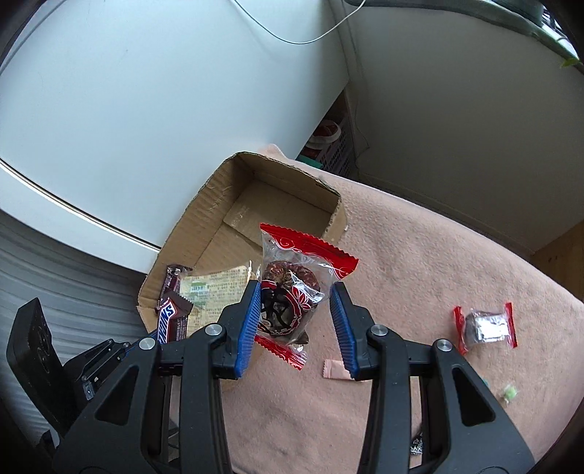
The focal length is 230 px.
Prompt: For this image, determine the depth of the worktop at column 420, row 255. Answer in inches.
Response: Approximately 8 in

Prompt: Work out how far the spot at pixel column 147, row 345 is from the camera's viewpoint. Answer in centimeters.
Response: Approximately 6 cm

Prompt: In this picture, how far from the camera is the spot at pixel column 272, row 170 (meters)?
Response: Approximately 0.26 m

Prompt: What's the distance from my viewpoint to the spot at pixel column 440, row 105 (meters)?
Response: Approximately 0.43 m

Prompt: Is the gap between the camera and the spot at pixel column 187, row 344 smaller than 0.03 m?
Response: No

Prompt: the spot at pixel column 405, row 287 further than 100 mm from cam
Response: Yes

